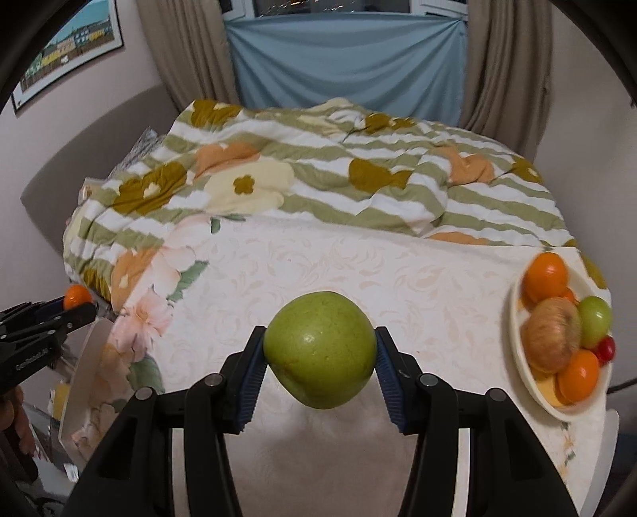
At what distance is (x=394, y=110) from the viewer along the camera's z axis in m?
1.124

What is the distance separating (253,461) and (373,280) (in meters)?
0.212

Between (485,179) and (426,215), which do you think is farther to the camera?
(485,179)

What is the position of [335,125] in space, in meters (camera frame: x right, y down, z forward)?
(0.065, -0.586, 0.850)

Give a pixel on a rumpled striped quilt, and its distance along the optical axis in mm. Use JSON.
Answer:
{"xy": [319, 175], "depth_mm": 643}

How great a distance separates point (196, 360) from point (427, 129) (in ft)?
3.531

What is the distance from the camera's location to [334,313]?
0.092 meters

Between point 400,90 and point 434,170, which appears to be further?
point 400,90

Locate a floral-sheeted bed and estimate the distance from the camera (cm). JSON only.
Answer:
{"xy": [358, 271], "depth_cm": 25.9}

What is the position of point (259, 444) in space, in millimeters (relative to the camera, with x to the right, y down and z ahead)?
(-50, 146, 165)

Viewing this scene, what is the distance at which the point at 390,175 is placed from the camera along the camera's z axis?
2.010 feet

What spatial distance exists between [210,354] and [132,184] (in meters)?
0.881

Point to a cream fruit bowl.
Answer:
(522, 358)

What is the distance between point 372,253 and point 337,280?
0.177ft

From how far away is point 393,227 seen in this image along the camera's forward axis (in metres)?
0.476

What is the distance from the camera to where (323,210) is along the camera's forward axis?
0.581 meters

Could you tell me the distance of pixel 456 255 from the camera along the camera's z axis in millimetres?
259

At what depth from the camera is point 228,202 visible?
639mm

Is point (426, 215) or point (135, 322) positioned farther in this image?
point (426, 215)

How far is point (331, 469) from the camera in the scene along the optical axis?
14.9cm
